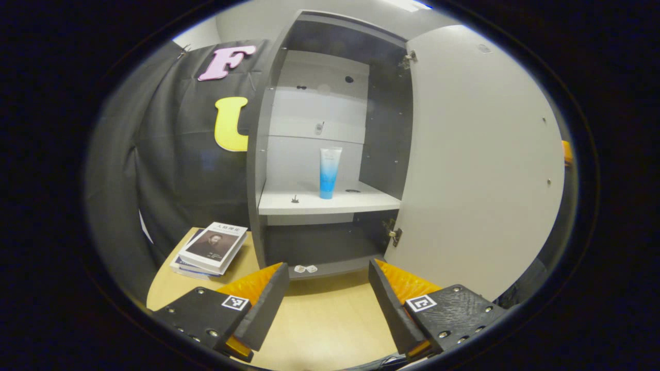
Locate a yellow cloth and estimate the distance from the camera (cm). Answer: I can't see the yellow cloth here.
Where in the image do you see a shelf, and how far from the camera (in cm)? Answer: (361, 202), 40.3 cm
